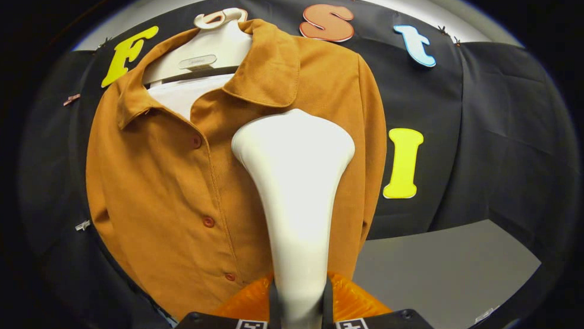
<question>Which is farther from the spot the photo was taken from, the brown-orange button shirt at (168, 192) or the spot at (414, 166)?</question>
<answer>The spot at (414, 166)</answer>
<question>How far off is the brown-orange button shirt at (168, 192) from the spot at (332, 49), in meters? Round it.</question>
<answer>Approx. 0.27 meters</answer>
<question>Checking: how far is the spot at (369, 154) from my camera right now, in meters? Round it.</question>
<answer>Approx. 0.21 meters</answer>
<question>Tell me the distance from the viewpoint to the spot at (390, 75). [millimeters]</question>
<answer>Approx. 602 millimeters</answer>
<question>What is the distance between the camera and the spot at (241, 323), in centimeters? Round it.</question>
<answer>Approx. 5 centimeters</answer>
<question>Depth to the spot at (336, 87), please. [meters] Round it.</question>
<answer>Approx. 0.19 meters</answer>
